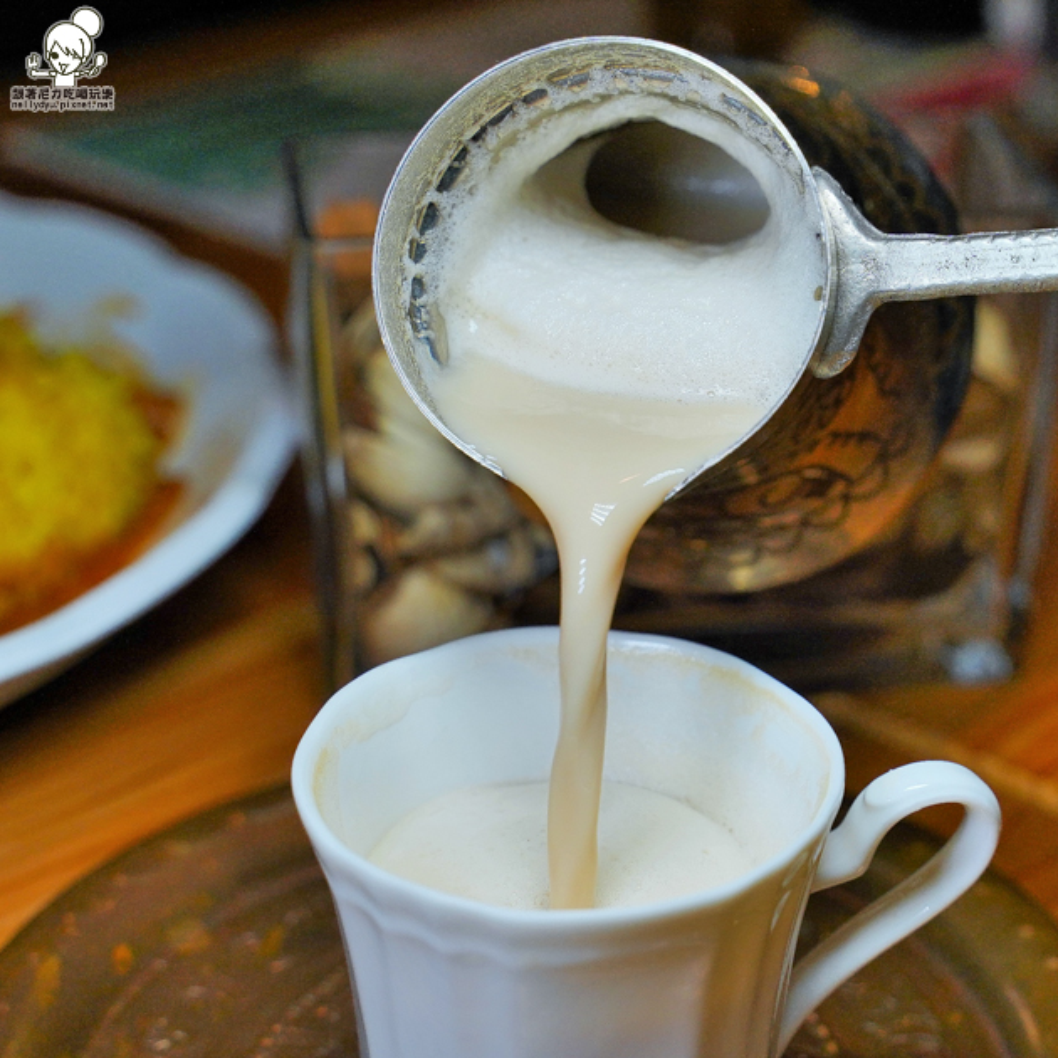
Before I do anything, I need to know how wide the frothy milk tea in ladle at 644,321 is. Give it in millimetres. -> Width-wise, the frothy milk tea in ladle at 644,321 comes in at 63 mm.
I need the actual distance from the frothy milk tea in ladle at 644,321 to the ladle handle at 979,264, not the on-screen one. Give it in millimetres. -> The segment joining the frothy milk tea in ladle at 644,321 and the ladle handle at 979,264 has a length of 57 mm.
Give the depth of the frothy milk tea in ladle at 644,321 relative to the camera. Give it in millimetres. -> The estimated depth of the frothy milk tea in ladle at 644,321 from the camera is 316 mm.
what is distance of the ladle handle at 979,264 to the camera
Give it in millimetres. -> The ladle handle at 979,264 appears at a camera distance of 282 mm.
